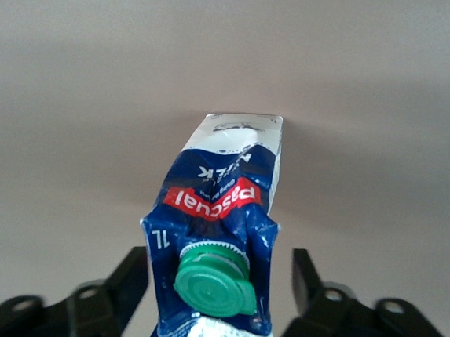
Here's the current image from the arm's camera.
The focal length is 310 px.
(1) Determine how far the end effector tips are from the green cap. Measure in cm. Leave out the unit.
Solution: 4.5
